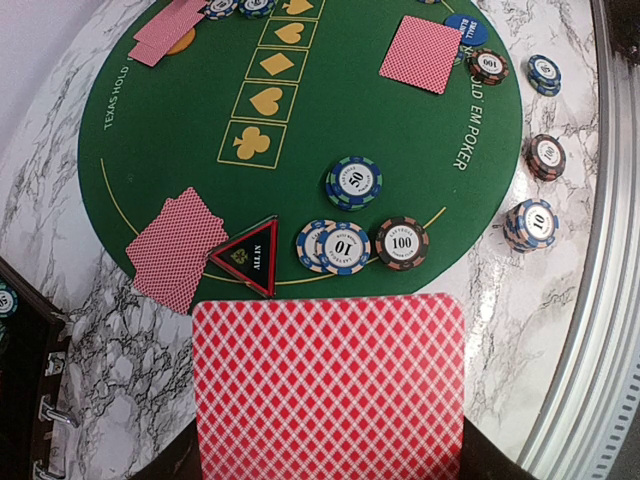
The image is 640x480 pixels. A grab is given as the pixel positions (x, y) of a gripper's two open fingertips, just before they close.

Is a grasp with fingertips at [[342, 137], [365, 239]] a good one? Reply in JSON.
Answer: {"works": false, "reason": "blocked"}

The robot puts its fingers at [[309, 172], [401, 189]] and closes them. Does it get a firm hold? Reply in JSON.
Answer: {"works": true}

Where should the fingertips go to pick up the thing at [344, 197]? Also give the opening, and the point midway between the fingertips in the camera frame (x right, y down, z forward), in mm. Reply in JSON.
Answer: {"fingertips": [[314, 185], [393, 188]], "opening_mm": 64, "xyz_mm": [22, -48, 268]}

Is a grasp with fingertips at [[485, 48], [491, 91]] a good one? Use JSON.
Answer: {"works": true}

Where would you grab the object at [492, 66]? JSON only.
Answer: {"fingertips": [[481, 40], [489, 101]]}

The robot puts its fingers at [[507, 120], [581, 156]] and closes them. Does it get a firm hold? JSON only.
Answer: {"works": false, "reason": "slips"}

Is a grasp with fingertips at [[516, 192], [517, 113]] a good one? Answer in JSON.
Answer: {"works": false, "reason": "misses"}

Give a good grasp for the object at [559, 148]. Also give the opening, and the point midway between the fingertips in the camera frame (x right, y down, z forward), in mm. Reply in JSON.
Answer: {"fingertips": [[523, 131], [564, 187]], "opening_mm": 65, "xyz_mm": [203, -82, 262]}

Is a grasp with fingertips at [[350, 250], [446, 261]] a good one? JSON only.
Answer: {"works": false, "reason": "blocked"}

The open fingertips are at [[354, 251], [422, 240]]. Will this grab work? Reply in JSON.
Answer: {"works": false, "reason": "blocked"}

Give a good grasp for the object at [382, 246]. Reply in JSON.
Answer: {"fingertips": [[372, 218], [428, 272]]}

